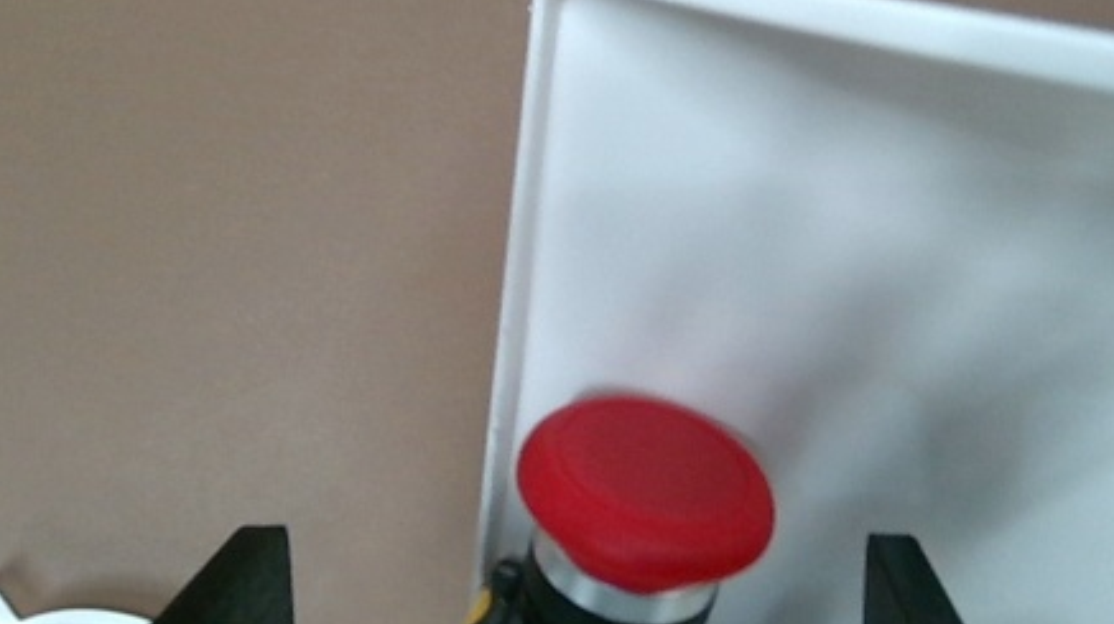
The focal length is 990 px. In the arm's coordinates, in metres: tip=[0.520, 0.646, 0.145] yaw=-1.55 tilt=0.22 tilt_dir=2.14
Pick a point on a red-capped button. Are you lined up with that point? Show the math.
Red-capped button: at (641, 487)
Going straight down, the gripper lands at: (586, 558)
Error right in the image ≈ 0.010 m
Error up in the image ≈ 0.017 m
Image right, in the arm's axes = (cos(yaw), sin(yaw)) = (cos(-1.55), sin(-1.55)) = (0.021, -1.000)
Image up, in the arm's axes = (-sin(yaw), cos(yaw)) = (1.000, 0.021)
Move = error right · image right + error up · image up = 0.010 · (0.021, -1.000) + 0.017 · (1.000, 0.021) = (0.017, -0.010) m
Target = tip + move = (0.520, 0.646) + (0.017, -0.010) = (0.537, 0.636) m
Length of the move = √(0.017² + (-0.010)²) = 0.01972 m
Lined up (within 0.02 m)? 0.01972 < 0.02, so yes
